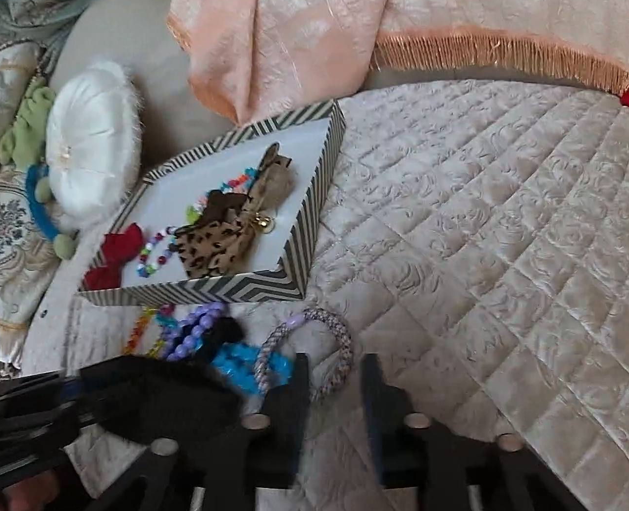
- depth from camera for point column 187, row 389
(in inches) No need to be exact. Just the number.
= 6
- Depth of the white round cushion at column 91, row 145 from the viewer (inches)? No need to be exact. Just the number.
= 18
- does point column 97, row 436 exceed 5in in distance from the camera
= Yes.
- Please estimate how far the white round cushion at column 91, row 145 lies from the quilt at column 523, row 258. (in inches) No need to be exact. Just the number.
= 27
